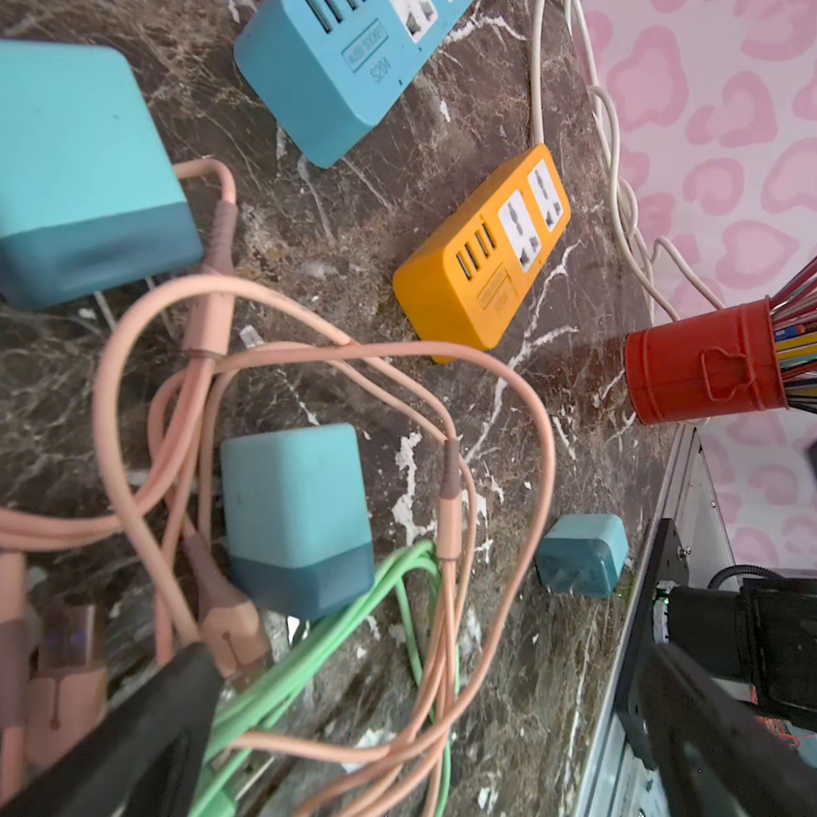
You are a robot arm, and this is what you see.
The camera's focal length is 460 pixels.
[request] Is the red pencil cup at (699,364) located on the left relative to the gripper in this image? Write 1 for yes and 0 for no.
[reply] 0
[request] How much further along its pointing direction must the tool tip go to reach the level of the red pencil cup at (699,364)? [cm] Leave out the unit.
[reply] 30.8
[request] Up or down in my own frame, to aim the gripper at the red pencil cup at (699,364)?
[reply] down
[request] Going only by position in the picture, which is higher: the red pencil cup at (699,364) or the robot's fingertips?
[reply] the red pencil cup at (699,364)
